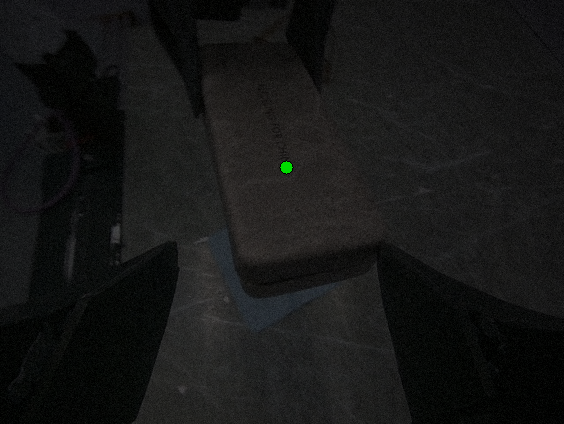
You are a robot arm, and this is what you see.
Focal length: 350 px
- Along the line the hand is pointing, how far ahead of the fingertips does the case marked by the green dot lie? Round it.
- Estimated 0.04 meters.
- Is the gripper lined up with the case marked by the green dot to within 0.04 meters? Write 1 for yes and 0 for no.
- 1
